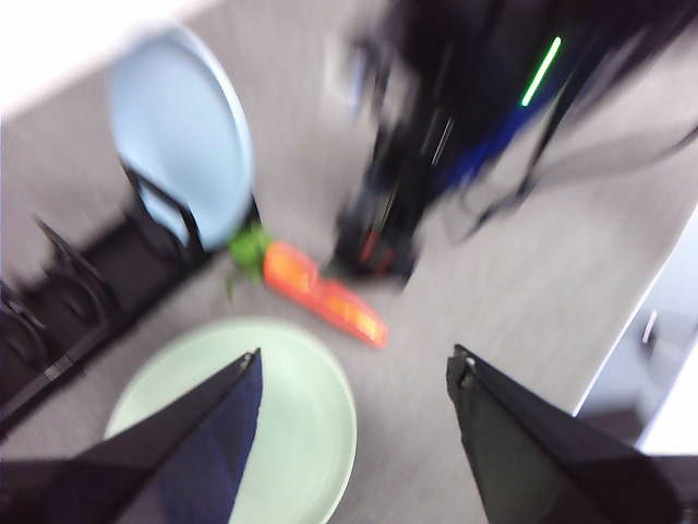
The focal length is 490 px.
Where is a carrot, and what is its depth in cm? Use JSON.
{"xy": [322, 295], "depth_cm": 47.5}
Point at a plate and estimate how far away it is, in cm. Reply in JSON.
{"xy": [296, 415], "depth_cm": 42.5}
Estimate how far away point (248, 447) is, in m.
0.116
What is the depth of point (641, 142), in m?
0.612
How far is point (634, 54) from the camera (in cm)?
27.1
